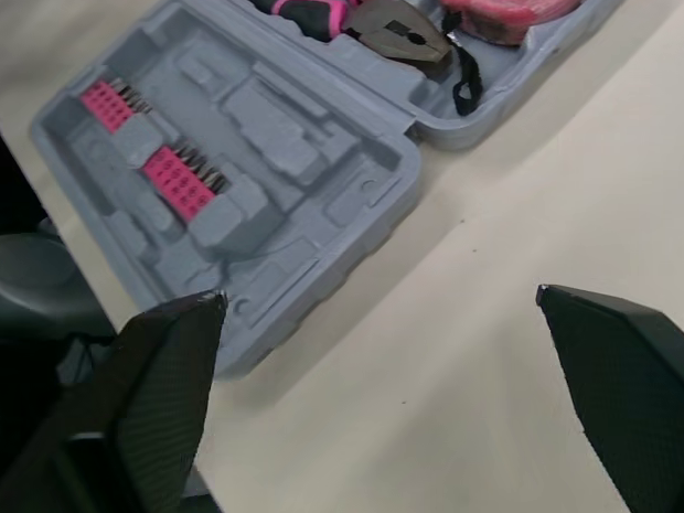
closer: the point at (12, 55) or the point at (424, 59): The point at (424, 59).
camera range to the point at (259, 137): 0.19m.
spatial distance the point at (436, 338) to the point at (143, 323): 0.11m.
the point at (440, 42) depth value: 0.18m.
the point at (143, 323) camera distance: 0.07m.
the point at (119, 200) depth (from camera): 0.21m.
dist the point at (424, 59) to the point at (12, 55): 0.32m.
